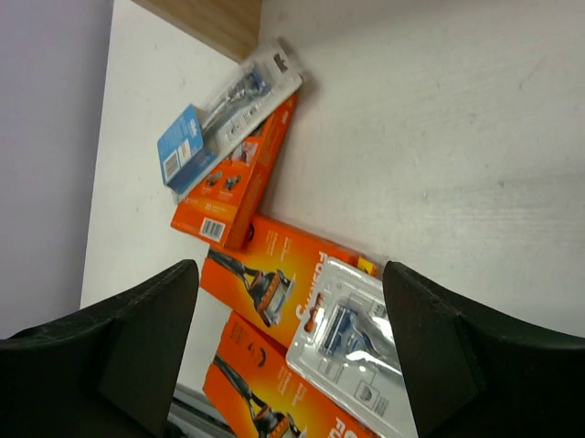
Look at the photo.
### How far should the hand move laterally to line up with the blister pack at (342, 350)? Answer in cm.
Right by 4.2 centimeters

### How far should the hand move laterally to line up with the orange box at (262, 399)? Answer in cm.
Left by 2.2 centimeters

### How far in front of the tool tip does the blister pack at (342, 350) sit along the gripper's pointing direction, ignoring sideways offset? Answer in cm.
1.7 centimeters

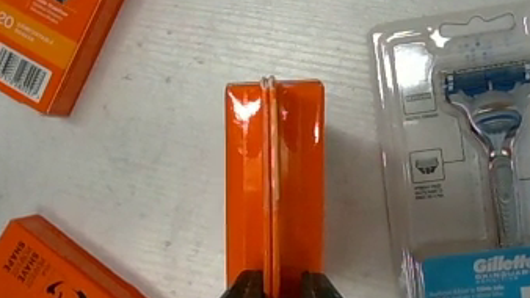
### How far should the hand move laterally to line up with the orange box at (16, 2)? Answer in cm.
Left by 13.5 centimeters

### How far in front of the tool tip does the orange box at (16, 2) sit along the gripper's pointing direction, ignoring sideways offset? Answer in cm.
19.9 centimeters

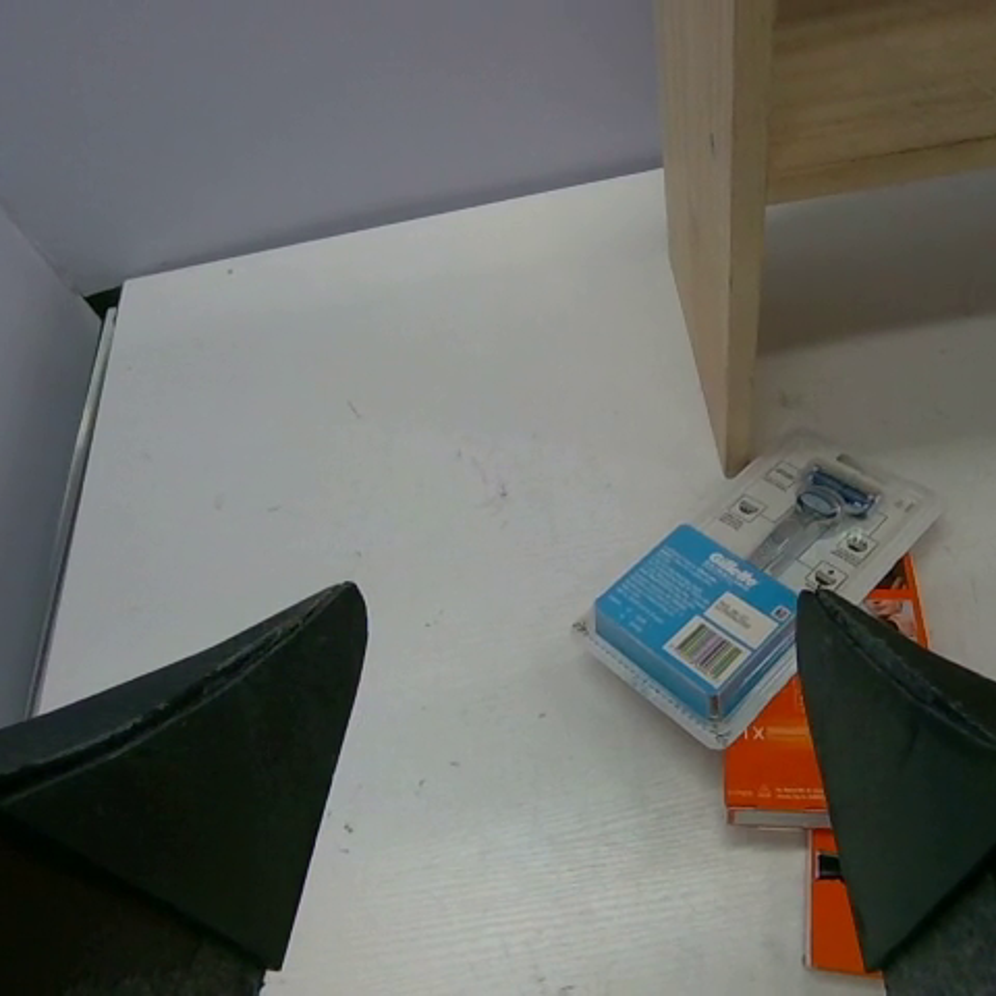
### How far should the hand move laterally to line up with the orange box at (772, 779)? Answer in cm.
Right by 7.6 centimeters

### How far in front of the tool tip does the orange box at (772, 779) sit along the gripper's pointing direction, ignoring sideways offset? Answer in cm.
5.4 centimeters

